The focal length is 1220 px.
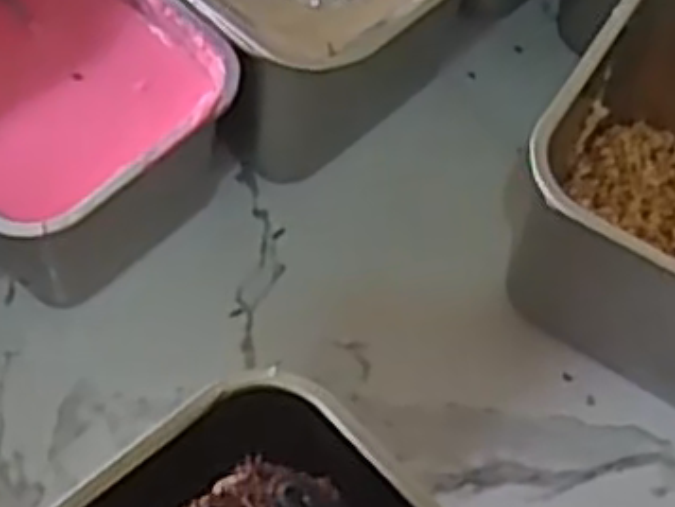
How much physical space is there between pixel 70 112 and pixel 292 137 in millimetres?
96

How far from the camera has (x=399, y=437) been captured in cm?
50.0

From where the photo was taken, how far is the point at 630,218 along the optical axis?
53.8cm

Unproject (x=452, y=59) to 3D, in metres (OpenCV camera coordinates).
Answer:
(0.056, -0.094, 0.593)

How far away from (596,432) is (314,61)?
192mm

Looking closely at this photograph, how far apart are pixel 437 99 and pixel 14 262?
211mm

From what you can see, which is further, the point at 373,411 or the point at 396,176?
the point at 396,176

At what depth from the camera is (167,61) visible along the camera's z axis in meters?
0.488

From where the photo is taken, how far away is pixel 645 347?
20.09 inches

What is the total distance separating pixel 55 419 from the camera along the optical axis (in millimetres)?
491

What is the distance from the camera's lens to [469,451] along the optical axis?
49.7cm

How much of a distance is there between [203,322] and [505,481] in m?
0.140

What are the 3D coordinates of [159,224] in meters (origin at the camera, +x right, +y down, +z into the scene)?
(-0.077, -0.013, 0.530)

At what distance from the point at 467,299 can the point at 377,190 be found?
0.067 m

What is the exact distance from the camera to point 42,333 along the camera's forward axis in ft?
1.658

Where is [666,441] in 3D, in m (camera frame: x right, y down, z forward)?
(0.135, 0.077, 0.508)

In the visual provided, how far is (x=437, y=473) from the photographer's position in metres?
0.493

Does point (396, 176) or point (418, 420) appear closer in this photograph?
point (418, 420)

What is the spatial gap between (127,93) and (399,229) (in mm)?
139

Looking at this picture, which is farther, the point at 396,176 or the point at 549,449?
the point at 396,176

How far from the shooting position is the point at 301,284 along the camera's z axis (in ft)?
1.739
